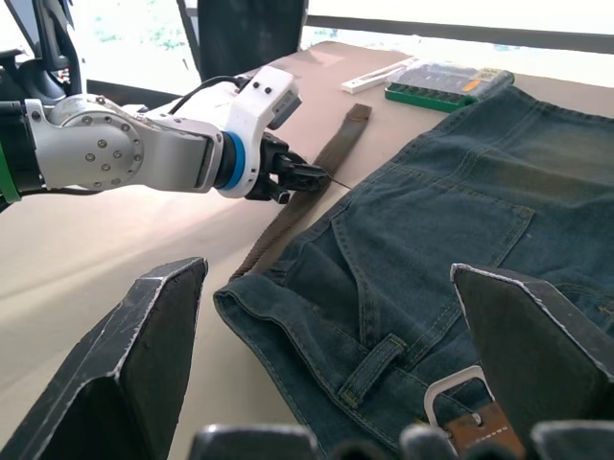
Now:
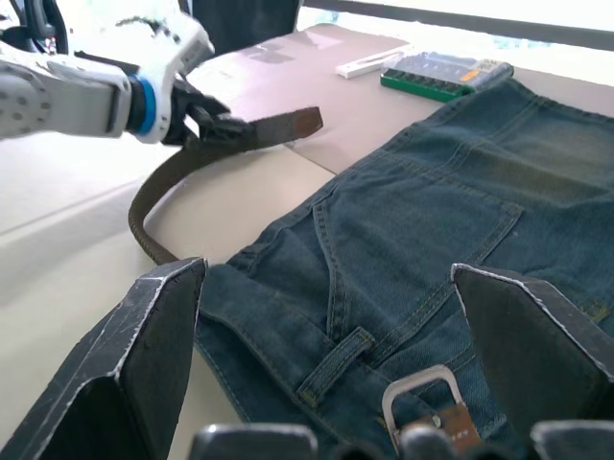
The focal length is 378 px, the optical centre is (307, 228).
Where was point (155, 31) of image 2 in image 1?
moved
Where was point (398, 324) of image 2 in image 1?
[426, 329]
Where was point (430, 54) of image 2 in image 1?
[431, 66]
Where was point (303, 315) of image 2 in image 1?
[337, 327]
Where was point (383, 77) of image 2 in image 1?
[387, 91]
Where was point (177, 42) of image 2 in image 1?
moved
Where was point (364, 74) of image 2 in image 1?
[368, 89]
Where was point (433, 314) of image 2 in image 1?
[457, 317]
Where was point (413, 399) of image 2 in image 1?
[447, 399]
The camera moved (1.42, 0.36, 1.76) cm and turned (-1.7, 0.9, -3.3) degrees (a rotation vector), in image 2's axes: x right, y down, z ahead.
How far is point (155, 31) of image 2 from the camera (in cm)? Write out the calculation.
In image 1: it moved, so can't triangulate
Depth ≈ 34.5 cm
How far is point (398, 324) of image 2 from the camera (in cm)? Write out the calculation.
In image 1: (426, 329)
Lens distortion: small
Corrected for the turn = (426, 329) rotated by (1.7, -0.9, 3.3) degrees = (413, 323)
Parallax in x = 413 - 398 = 15 px
Pixels from centre = 413 - 307 = 106 px
Depth = (focal length · move right - pixels from centre · move ahead) / parallax = (378 · 1.42 - 106 · 1.76) / 15 = (536.76 - 186.56) / 15 = 350.2 / 15 = 23.3 cm
